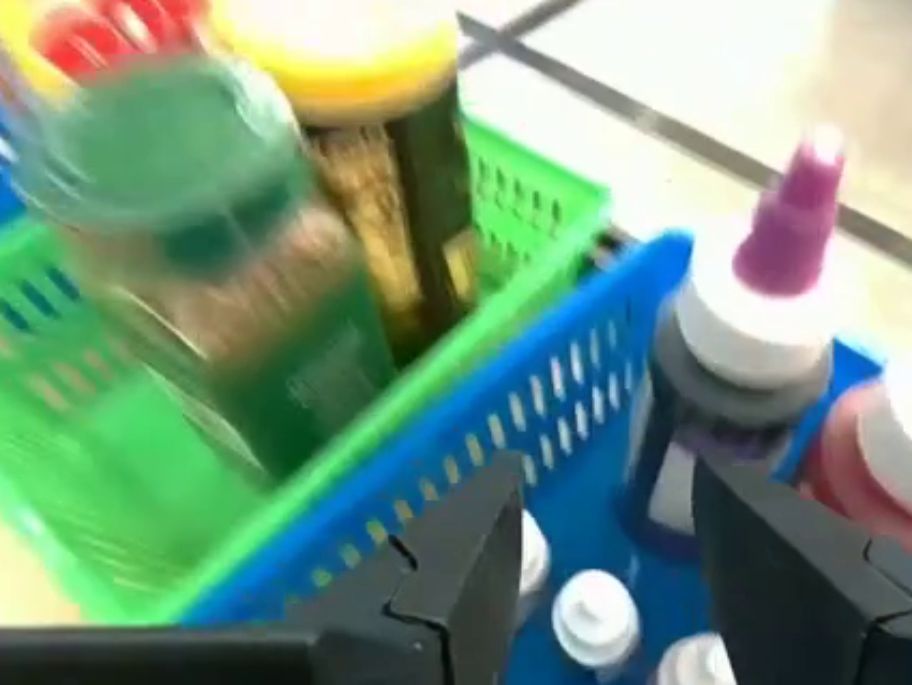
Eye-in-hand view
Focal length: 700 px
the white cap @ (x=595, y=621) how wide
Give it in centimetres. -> A gripper closing on the white cap @ (x=595, y=621) needs an opening of about 2.0 centimetres.
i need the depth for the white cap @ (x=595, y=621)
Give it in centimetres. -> The white cap @ (x=595, y=621) is at a depth of 14.2 centimetres.
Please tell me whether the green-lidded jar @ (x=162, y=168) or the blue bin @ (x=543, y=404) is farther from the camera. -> As for the green-lidded jar @ (x=162, y=168) and the blue bin @ (x=543, y=404), the farther away is the blue bin.
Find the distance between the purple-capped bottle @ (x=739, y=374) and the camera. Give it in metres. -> From where the picture was taken, the purple-capped bottle @ (x=739, y=374) is about 0.122 metres away.
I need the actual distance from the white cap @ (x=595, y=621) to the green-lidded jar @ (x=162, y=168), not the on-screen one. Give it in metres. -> The white cap @ (x=595, y=621) and the green-lidded jar @ (x=162, y=168) are 0.114 metres apart.
